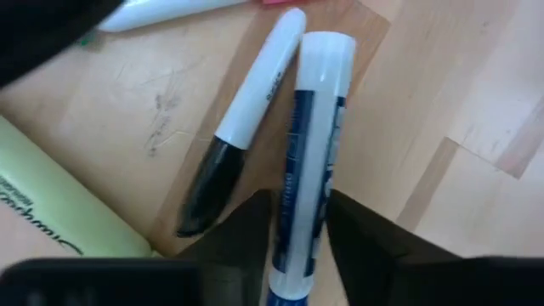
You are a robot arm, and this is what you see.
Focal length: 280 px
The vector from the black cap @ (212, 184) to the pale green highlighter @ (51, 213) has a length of 4 centimeters.
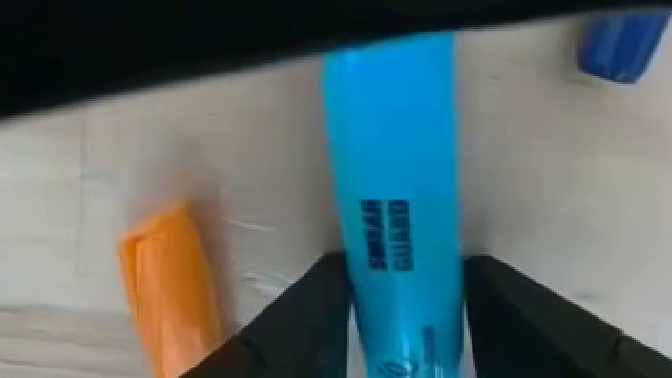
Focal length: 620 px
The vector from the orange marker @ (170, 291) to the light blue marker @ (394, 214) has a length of 3 centimeters.
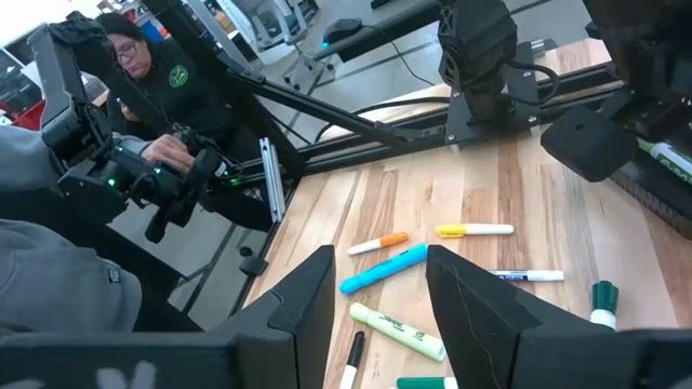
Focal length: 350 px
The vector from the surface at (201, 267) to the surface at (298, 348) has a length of 235 centimeters.
